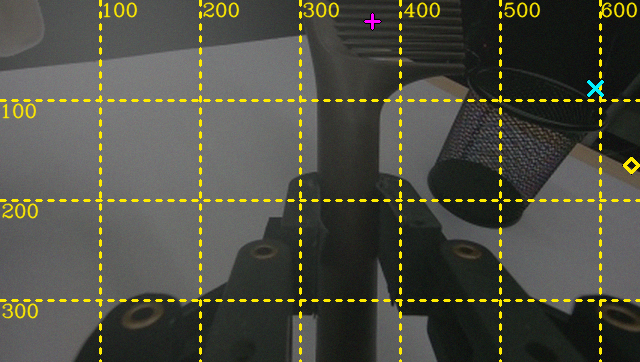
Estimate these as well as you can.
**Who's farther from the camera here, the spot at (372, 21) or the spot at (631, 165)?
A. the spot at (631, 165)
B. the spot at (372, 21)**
A

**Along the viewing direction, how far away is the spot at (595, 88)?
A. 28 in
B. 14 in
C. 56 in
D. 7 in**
C

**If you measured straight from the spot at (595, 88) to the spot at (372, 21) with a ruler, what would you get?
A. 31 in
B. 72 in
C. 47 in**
B

